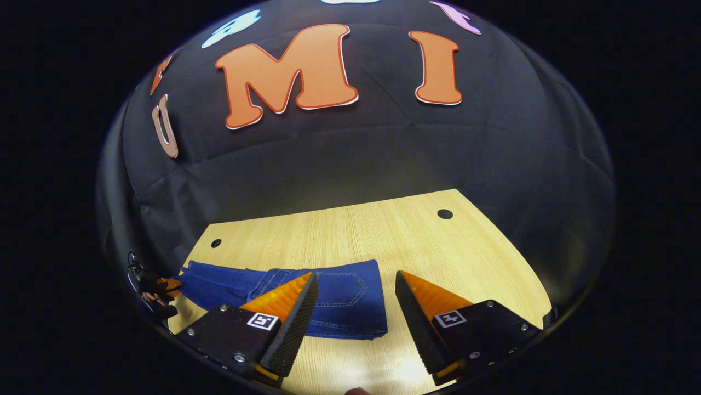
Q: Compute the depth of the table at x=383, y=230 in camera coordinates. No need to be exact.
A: About 517 mm
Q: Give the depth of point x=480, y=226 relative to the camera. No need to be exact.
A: About 438 mm
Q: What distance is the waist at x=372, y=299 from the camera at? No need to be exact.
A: About 317 mm
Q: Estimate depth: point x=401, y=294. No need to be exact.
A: About 128 mm
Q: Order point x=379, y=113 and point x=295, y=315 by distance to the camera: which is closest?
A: Point x=295, y=315
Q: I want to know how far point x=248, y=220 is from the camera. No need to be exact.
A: About 670 mm
